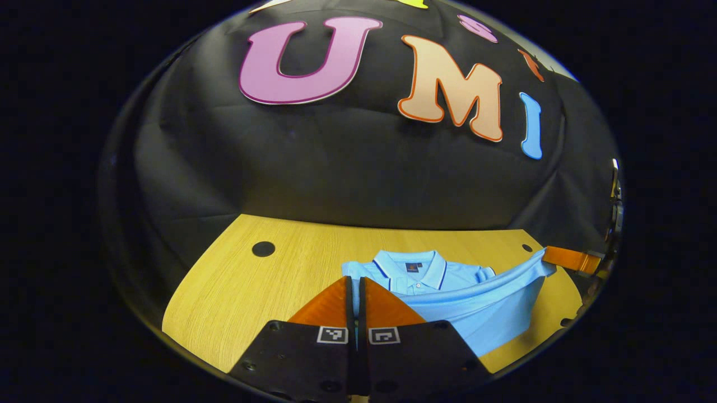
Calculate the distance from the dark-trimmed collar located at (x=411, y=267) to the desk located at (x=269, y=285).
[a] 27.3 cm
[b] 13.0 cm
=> [a] 27.3 cm
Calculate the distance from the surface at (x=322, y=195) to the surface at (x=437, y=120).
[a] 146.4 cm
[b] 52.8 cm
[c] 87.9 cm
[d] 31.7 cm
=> [d] 31.7 cm
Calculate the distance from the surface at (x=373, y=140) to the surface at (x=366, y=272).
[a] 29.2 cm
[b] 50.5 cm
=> [a] 29.2 cm
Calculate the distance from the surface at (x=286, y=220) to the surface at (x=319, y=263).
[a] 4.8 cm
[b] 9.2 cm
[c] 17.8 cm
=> [c] 17.8 cm
